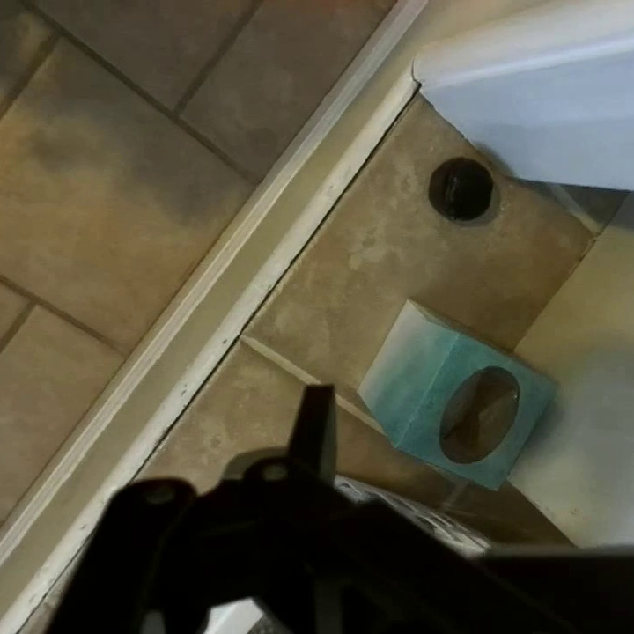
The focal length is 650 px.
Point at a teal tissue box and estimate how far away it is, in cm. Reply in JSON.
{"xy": [453, 397], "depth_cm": 54.2}
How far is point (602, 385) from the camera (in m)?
0.57
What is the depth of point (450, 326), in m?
0.56
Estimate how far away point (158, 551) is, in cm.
9.4
